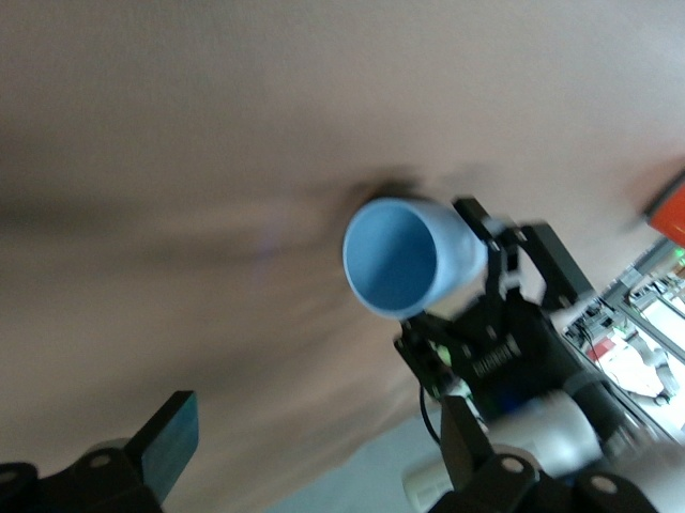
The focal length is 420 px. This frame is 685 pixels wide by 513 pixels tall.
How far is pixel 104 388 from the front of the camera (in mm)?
275

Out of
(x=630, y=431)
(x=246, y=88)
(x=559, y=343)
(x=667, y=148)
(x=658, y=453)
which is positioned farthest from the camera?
(x=667, y=148)

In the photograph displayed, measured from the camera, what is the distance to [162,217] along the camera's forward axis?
20.7cm

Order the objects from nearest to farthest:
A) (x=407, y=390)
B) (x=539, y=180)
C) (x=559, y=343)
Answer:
(x=559, y=343) < (x=539, y=180) < (x=407, y=390)

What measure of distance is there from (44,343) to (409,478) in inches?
9.81

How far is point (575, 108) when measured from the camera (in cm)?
37.4

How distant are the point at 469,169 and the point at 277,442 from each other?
0.436 meters

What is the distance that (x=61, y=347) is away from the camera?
0.229m

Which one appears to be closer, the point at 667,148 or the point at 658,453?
the point at 658,453

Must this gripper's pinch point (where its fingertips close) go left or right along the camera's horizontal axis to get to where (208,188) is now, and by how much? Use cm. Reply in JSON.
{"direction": "left", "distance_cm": 6.0}

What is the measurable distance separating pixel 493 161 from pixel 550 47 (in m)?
0.095

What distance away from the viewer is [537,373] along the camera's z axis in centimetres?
27.7

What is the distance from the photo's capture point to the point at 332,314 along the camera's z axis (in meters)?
0.387

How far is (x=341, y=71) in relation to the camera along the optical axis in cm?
20.7

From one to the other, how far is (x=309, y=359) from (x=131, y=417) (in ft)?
0.562

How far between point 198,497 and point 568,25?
25.02 inches

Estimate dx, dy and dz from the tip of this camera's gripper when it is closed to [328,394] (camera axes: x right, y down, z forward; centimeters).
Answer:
(-1.3, 11.0, 36.9)

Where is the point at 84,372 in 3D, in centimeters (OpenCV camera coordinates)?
(-16.1, 6.9, 25.3)

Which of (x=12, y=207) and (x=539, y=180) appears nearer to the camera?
(x=12, y=207)

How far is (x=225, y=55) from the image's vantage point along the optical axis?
0.556ft

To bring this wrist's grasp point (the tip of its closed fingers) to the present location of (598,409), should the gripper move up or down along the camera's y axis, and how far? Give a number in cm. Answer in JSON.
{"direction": "down", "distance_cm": 3.0}

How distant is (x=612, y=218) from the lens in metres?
0.741

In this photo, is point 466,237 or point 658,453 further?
point 466,237

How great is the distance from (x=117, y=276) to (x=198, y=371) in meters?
0.134

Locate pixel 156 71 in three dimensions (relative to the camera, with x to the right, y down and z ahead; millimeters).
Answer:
(-73, -74, 159)

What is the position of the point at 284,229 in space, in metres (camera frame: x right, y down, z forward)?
(-0.039, -0.020, 0.265)

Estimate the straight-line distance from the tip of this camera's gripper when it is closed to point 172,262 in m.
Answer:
0.126
